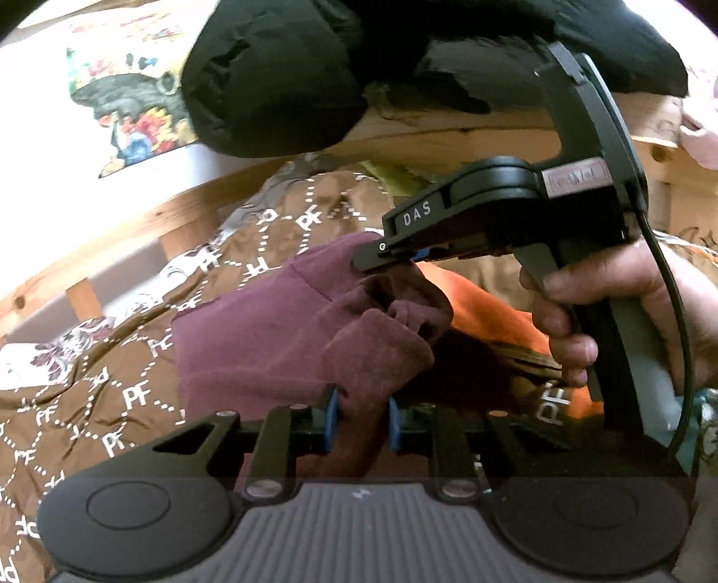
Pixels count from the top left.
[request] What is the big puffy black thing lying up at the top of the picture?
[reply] It looks like a black padded garment, such as a puffer jacket.
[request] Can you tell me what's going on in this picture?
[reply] A hand is holding a black and grey gripper device near a piece of maroon fabric, with a brown patterned cover, wooden rails and a puffy black item behind it.
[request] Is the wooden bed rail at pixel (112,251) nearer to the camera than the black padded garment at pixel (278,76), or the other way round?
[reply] black padded garment
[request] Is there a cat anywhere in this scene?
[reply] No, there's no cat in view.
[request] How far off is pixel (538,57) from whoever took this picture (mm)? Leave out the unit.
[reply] 268
